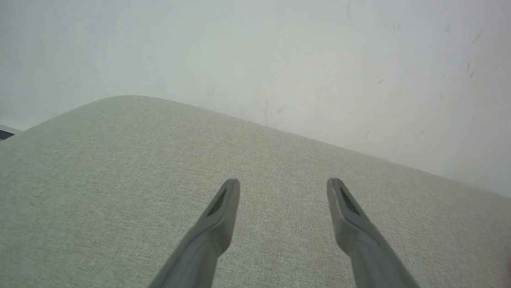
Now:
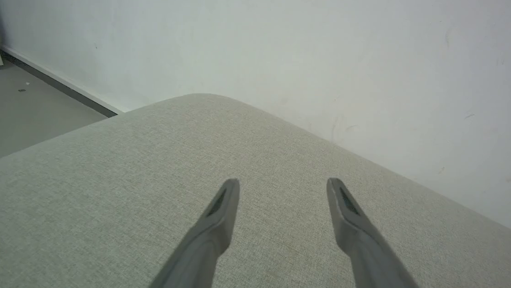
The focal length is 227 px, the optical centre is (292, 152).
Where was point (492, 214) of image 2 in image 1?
[414, 163]
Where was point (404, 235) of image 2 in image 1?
hidden
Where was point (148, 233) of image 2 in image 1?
[65, 243]
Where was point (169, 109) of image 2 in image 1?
[77, 118]
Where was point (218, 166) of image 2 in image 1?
[138, 165]
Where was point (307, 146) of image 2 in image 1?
[236, 131]
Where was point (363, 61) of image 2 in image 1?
[279, 42]
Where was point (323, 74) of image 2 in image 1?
[245, 60]
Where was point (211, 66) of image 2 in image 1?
[124, 66]
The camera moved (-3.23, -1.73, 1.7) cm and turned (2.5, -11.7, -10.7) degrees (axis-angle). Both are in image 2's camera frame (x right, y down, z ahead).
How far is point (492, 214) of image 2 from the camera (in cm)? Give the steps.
Same point in image 1: (414, 163)
Lens distortion: too large to triangulate
Depth by eye ≈ 51.0 cm
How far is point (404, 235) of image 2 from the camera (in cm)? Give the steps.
Same point in image 1: hidden, so can't triangulate
Depth by eye ≈ 24.8 cm
